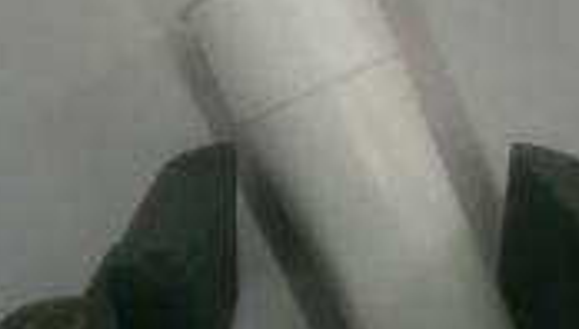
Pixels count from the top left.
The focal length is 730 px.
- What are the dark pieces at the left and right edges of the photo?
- The gripper's fingers
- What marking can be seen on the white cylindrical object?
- A thin, darker line runs across it, like a seam.
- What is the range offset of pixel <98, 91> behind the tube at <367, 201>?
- 0.9 inches
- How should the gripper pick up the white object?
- Turn to line up with it, then gently grip its sides
